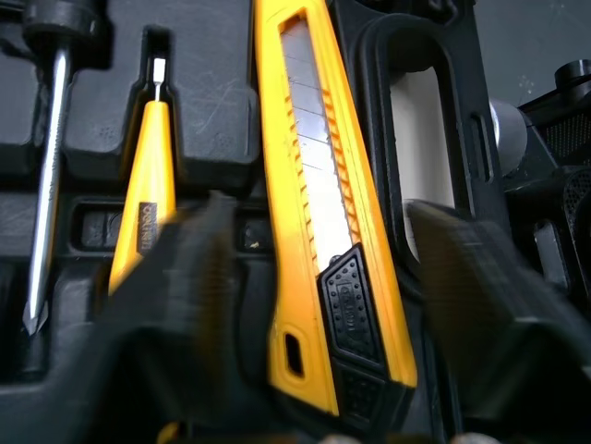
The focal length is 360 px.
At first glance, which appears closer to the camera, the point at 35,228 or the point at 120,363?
the point at 120,363

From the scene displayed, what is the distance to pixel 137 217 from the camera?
96 millimetres

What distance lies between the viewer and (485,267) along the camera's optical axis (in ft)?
0.217

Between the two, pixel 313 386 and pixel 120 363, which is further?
pixel 313 386

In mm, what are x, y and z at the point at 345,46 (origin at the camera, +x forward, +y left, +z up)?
(129, -18, 63)

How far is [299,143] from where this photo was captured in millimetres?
110

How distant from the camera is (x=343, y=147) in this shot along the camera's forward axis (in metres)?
0.107

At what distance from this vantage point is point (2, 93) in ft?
0.320

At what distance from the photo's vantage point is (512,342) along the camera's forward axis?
60 mm

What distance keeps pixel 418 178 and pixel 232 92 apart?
0.226 feet

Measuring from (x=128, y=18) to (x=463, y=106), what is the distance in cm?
11.6

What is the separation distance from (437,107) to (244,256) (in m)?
0.090

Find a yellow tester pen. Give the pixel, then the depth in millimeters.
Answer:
(149, 208), 97 millimeters

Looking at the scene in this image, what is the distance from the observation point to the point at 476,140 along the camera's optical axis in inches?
5.08

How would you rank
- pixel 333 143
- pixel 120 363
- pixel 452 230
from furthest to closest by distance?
pixel 333 143
pixel 452 230
pixel 120 363

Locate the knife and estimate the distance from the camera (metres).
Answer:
[319,240], 0.103 metres

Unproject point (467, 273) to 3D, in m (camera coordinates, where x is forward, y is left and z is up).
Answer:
(0.069, -0.033, -0.010)

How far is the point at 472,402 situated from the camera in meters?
0.071

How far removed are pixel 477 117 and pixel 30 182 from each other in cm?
14.6
